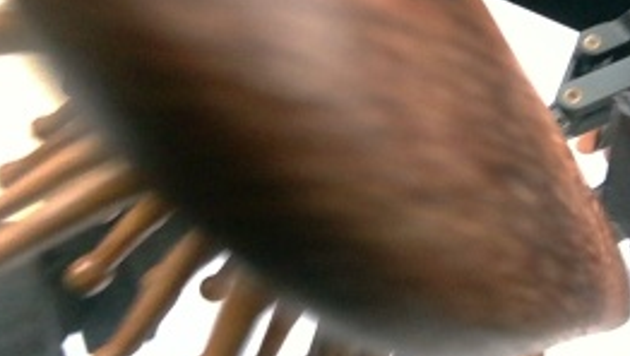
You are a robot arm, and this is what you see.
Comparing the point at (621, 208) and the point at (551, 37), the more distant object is the point at (551, 37).
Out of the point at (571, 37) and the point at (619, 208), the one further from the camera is the point at (571, 37).
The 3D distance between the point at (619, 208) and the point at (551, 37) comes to 0.371 m.
